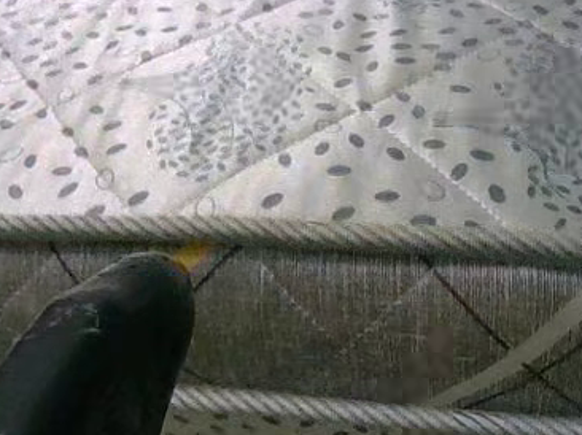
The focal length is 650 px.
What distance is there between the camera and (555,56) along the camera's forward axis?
0.907 ft

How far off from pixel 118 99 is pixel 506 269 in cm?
18.7

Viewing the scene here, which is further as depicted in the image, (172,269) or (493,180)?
(493,180)

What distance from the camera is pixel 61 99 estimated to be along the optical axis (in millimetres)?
308

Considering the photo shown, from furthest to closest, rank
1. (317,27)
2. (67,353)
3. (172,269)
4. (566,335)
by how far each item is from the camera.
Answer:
(317,27) > (566,335) > (172,269) > (67,353)

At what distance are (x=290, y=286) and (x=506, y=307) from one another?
75mm

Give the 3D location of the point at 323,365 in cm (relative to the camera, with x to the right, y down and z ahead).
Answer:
(1.2, 5.5, 23.5)

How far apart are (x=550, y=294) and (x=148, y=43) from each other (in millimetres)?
228

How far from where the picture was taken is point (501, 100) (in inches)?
10.16

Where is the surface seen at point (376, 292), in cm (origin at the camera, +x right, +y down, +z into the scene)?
(2.9, 2.6, 22.0)

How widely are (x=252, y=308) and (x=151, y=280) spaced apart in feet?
0.477

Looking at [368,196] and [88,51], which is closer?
[368,196]

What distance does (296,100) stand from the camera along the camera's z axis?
0.279 m

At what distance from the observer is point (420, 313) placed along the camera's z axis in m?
0.218

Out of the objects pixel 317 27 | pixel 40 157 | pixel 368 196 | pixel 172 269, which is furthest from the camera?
pixel 317 27

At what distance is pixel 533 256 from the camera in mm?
206

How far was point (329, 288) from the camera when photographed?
0.224m

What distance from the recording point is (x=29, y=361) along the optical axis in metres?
0.068

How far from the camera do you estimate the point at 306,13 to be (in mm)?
330

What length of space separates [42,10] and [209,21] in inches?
3.99

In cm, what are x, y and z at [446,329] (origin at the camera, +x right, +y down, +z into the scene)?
(5.3, 3.9, 21.7)

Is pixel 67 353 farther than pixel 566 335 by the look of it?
No

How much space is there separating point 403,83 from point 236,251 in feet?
0.348
